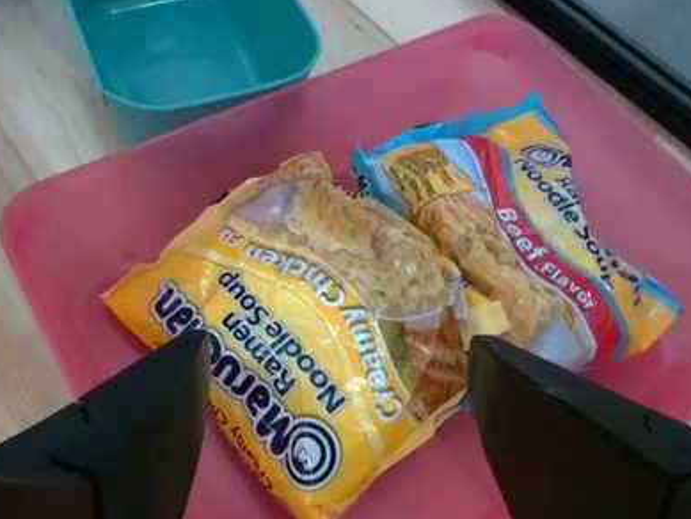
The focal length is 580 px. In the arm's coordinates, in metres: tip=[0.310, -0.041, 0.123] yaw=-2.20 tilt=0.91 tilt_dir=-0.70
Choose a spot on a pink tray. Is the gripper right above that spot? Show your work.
Pink tray: at (93, 221)
Where the gripper would land: (294, 470)
Error right in the picture ≈ -0.081 m
Error up in the picture ≈ 0.093 m
Picture right, in the arm's axes = (cos(yaw), sin(yaw)) = (cos(-2.20), sin(-2.20)) = (-0.589, -0.808)
Picture up, in the arm's axes = (-sin(yaw), cos(yaw)) = (0.808, -0.589)
Move = error right × picture right + error up × picture up = -0.081 × (-0.589, -0.808) + 0.093 × (0.808, -0.589) = (0.123, 0.011) m
New position = tip + move = (0.310, -0.041) + (0.123, 0.011) = (0.433, -0.030) m
Distance to move = √(0.123² + 0.011²) = 0.123 m
Lined up (within 0.02 m)? 0.123 ≥ 0.02, so no
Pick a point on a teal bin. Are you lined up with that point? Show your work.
Teal bin: at (194, 25)
Where the gripper would land: (294, 470)
Error right in the picture ≈ -0.056 m
Error up in the picture ≈ 0.261 m
Picture right, in the arm's axes = (cos(yaw), sin(yaw)) = (cos(-2.20), sin(-2.20)) = (-0.589, -0.808)
Picture up, in the arm's axes = (-sin(yaw), cos(yaw)) = (0.808, -0.589)
Move = error right × picture right + error up × picture up = -0.056 × (-0.589, -0.808) + 0.261 × (0.808, -0.589) = (0.244, -0.108) m
New position = tip + move = (0.310, -0.041) + (0.244, -0.108) = (0.554, -0.149) m
Distance to move = √(0.244² + (-0.108)²) = 0.267 m
Lined up (within 0.02 m)? 0.267 ≥ 0.02, so no
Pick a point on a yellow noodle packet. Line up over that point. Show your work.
Yellow noodle packet: at (317, 285)
Where the gripper would land: (294, 470)
Error right in the picture ≈ 0.008 m
Error up in the picture ≈ 0.067 m
Picture right, in the arm's axes = (cos(yaw), sin(yaw)) = (cos(-2.20), sin(-2.20)) = (-0.589, -0.808)
Picture up, in the arm's axes = (-sin(yaw), cos(yaw)) = (0.808, -0.589)
Move = error right × picture right + error up × picture up = 0.008 × (-0.589, -0.808) + 0.067 × (0.808, -0.589) = (0.049, -0.046) m
New position = tip + move = (0.310, -0.041) + (0.049, -0.046) = (0.359, -0.087) m
Distance to move = √(0.049² + (-0.046)²) = 0.067 m
Lined up already (within 0.02 m)? 0.067 ≥ 0.02, so no
